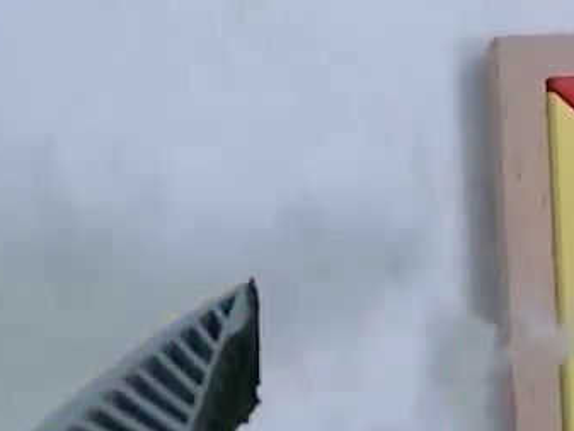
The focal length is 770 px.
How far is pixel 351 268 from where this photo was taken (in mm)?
164

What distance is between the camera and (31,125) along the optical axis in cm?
17.3

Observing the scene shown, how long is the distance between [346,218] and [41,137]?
70mm

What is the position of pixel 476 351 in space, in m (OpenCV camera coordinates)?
(0.039, 0.028, 0.161)

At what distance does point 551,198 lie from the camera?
6.33 inches

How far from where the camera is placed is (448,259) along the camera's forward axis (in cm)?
16.3

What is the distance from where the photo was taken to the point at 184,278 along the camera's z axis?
167 mm

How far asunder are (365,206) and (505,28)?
0.050 meters

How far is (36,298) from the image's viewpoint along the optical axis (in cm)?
16.9

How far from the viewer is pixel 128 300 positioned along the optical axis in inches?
6.61

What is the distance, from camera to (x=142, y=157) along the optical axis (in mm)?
170

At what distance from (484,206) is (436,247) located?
0.013 m

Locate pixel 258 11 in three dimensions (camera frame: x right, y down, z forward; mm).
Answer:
(-6, -46, 170)

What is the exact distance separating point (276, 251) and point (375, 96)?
0.040 metres

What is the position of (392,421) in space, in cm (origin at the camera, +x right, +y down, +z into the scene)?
(2.2, 4.3, 16.1)

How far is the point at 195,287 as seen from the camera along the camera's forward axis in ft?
0.547

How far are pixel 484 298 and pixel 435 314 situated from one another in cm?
1.1

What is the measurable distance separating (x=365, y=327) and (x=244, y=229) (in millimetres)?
33
